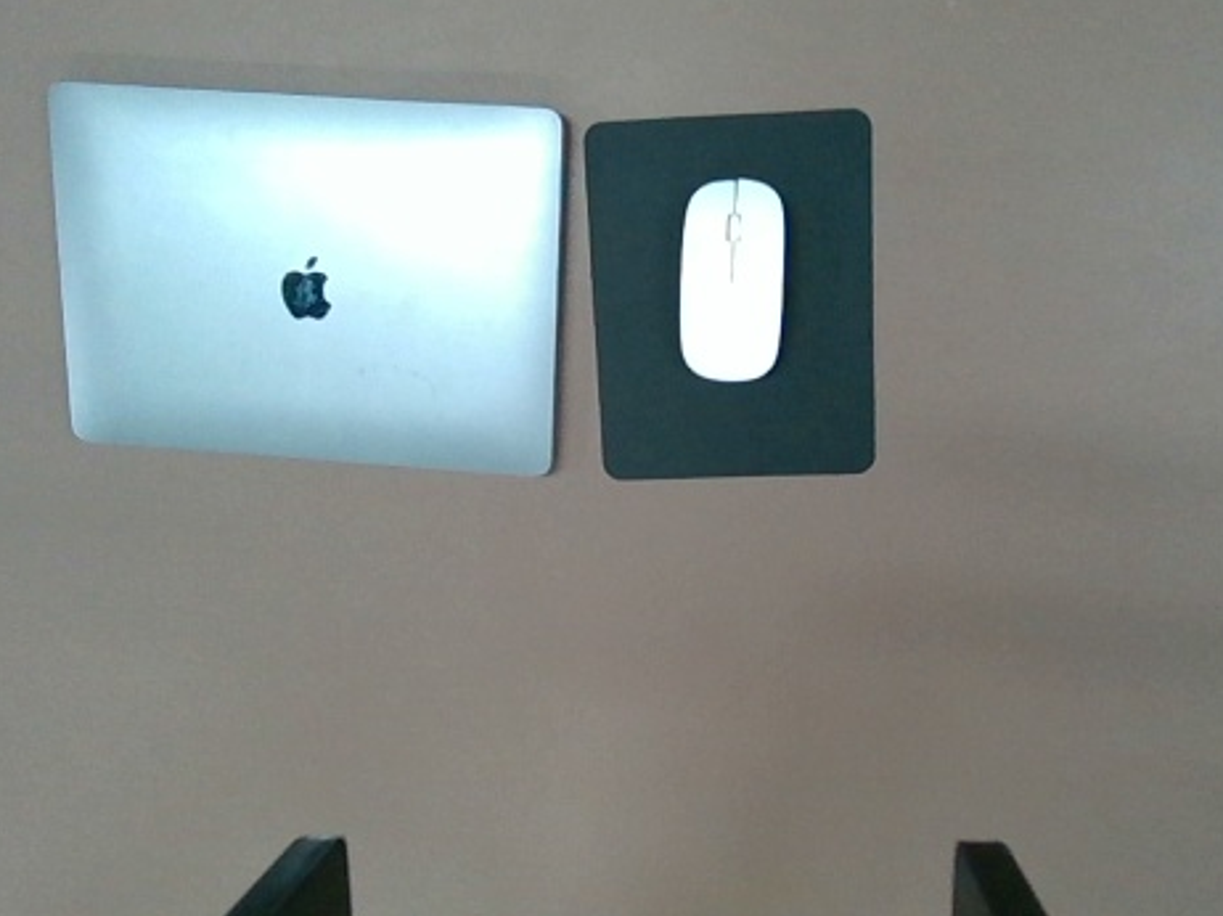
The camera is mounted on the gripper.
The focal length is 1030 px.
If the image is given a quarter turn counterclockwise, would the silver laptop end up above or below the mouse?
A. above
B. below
B
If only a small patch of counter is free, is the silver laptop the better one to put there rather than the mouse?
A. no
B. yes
A
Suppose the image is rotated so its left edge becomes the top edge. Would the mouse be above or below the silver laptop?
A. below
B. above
A
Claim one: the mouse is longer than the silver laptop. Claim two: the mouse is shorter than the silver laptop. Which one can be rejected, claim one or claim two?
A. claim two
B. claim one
B
